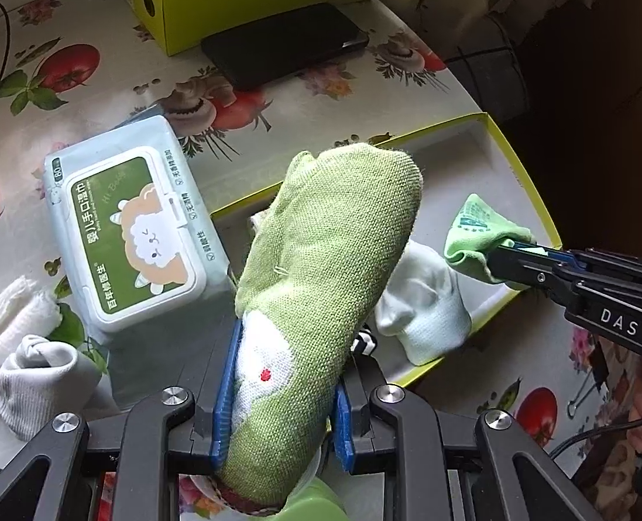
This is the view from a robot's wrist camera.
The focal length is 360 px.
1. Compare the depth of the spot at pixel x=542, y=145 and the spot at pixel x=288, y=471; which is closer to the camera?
the spot at pixel x=288, y=471
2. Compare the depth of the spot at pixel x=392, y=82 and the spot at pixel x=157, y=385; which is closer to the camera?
the spot at pixel x=157, y=385
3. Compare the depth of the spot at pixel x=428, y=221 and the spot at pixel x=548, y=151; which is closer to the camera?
the spot at pixel x=428, y=221
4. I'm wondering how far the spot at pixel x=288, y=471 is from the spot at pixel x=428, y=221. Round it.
roughly 0.25 meters
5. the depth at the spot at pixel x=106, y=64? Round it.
roughly 0.26 meters
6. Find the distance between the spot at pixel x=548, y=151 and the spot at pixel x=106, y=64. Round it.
roughly 1.08 meters
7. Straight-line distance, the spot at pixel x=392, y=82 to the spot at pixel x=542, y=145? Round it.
roughly 0.81 meters
